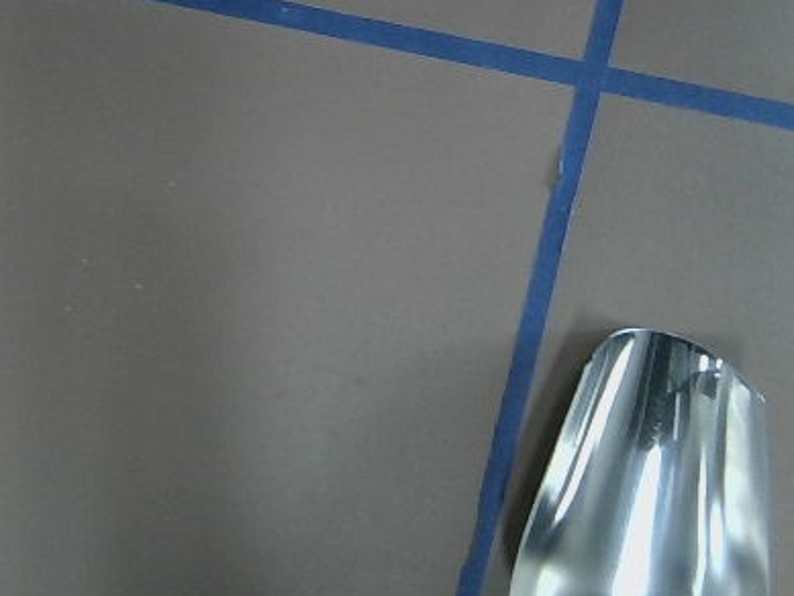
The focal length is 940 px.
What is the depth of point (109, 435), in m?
0.38
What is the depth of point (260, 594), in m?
0.39
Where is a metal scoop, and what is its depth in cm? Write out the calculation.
Position in the image: (641, 566)
Edge pixels: (537, 498), (766, 498)
Apparent size = 766 - 537 = 229 px
True size ~ 9.4 cm
Distance from the camera = focal length * true size / apparent size = 940 * 9.4 / 229 = 38.6 cm
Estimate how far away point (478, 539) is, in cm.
38.7
